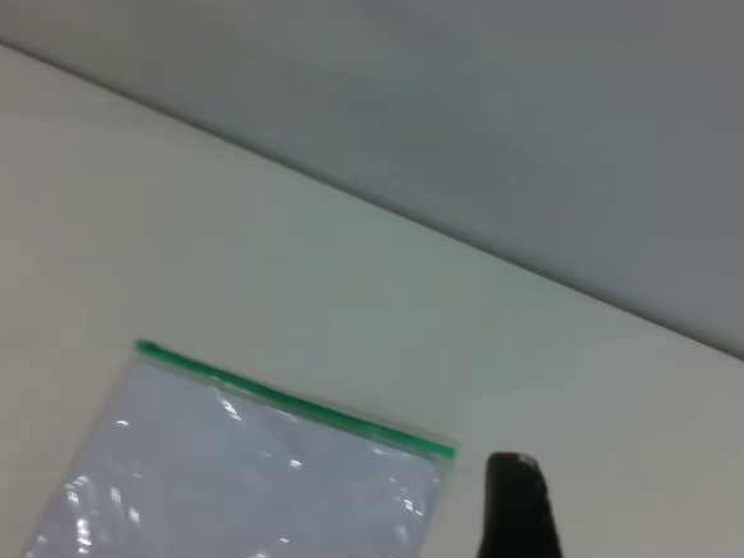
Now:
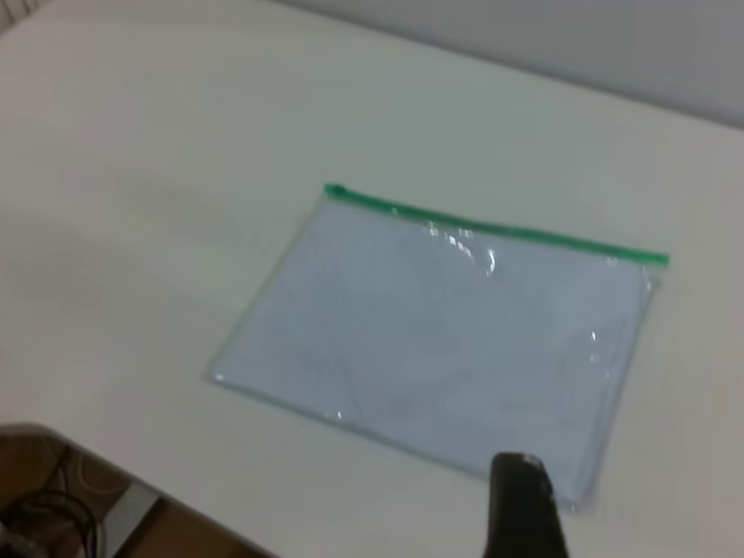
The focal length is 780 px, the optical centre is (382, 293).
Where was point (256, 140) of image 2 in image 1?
[74, 279]
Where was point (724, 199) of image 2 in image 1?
[519, 382]
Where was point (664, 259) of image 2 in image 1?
[452, 451]
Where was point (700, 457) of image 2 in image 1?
out of view
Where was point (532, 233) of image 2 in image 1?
[337, 414]
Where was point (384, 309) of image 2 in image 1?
[184, 499]
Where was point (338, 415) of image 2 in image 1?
out of view
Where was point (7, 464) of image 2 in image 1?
out of view
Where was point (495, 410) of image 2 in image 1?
out of view
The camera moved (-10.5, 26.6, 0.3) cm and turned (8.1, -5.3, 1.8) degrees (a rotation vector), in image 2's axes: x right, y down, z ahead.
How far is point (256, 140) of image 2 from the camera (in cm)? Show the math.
Same point in image 1: (74, 279)
Lens distortion: small
With the camera's turn undone = (74, 279) rotated by (-8.1, 5.3, -1.8) degrees = (154, 397)
Shift in y = 397 - 140 = 257 px
Pixels from centre = 397 - 293 = 104 px
Depth = (focal length * move down - pixels from centre * move ahead) / shift = (780 * 26.6 - 104 * 0.3) / 257 = (20748 - 31.2) / 257 = 20716.8 / 257 = 80.6 cm
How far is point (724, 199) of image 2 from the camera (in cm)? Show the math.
Same point in image 1: (519, 382)
Lens distortion: small
With the camera's turn undone = (519, 382) rotated by (-8.1, 5.3, -1.8) degrees = (604, 494)
Shift in y = 494 - 199 = 295 px
Pixels from centre = 494 - 293 = 201 px
Depth = (focal length * move down - pixels from centre * move ahead) / shift = (780 * 26.6 - 201 * 0.3) / 295 = (20748 - 60.3) / 295 = 20687.7 / 295 = 70.1 cm
